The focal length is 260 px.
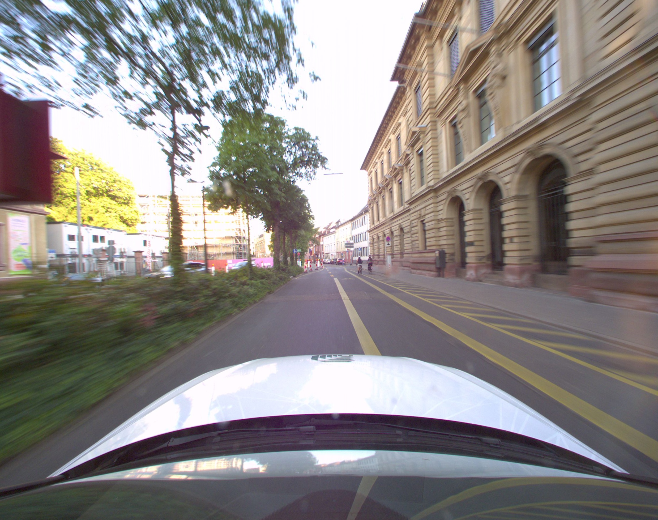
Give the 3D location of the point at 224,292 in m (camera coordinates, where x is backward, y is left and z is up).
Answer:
(-7.75, 3.13, -0.97)

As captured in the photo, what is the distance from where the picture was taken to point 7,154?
8.84 ft

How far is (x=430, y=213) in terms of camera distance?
17052mm

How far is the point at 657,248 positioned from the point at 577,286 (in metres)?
2.31

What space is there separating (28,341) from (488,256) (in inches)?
588

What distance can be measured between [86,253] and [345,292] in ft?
88.8

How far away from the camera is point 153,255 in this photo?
107 feet

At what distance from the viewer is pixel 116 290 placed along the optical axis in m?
4.40

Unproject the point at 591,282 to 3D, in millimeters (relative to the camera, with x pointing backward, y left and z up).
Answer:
(-6956, -7088, -598)

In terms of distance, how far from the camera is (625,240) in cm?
624

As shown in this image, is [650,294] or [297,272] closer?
[650,294]

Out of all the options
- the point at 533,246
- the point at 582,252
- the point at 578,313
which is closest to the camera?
the point at 578,313

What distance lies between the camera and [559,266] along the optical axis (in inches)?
438

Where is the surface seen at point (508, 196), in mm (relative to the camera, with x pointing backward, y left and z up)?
(-10356, -7237, 2540)

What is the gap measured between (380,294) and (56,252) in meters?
23.4

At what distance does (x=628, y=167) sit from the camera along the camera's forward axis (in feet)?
19.9

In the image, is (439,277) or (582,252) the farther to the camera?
(439,277)

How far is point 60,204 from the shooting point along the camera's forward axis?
3222mm

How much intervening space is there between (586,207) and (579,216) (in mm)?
302

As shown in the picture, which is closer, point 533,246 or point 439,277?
point 533,246

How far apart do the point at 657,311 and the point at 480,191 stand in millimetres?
8216

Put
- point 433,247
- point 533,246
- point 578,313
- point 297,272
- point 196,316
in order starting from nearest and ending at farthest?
1. point 196,316
2. point 578,313
3. point 533,246
4. point 433,247
5. point 297,272

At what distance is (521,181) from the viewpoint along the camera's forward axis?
9.95m
